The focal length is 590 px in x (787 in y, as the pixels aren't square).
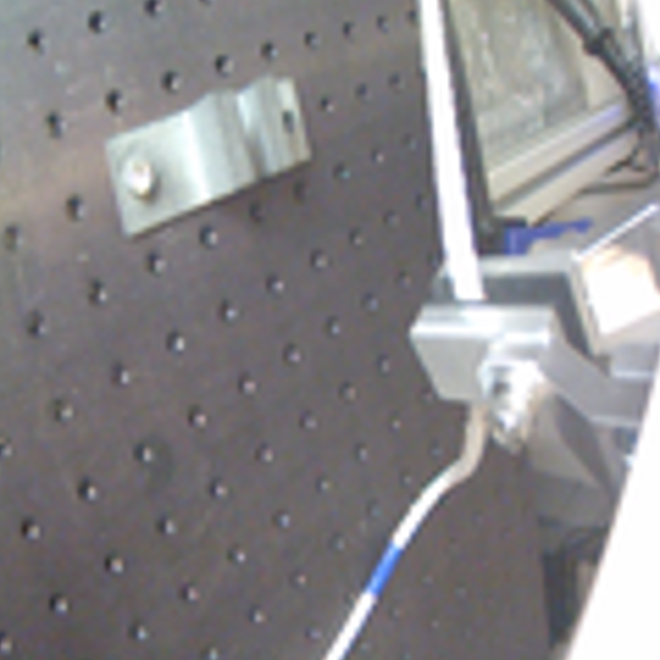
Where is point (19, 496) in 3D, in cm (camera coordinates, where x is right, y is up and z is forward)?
(-11.2, -4.5, 19.0)

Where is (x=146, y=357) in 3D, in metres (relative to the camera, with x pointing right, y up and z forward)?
(-0.071, -0.008, 0.221)

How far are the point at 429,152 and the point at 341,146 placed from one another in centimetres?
6.2

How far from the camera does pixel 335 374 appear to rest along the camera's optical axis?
0.277 metres

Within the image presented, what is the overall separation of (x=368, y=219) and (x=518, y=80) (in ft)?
0.785

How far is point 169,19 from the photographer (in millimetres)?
222

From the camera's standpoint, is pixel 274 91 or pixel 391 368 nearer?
pixel 274 91

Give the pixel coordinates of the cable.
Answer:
[452,169]

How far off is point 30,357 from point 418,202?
8.03 inches

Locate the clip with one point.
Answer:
[496,346]

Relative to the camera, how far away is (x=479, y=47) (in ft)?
1.394

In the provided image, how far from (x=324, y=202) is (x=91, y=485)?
13.9cm

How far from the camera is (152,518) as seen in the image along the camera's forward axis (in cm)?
22.3

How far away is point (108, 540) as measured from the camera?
0.693 ft

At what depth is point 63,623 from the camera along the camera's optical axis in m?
0.200

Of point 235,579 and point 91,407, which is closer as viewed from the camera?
point 91,407

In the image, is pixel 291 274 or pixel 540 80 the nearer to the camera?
pixel 291 274

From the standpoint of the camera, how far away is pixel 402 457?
0.305 m

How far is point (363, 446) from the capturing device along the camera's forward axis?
0.289 meters

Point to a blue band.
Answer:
[385,568]
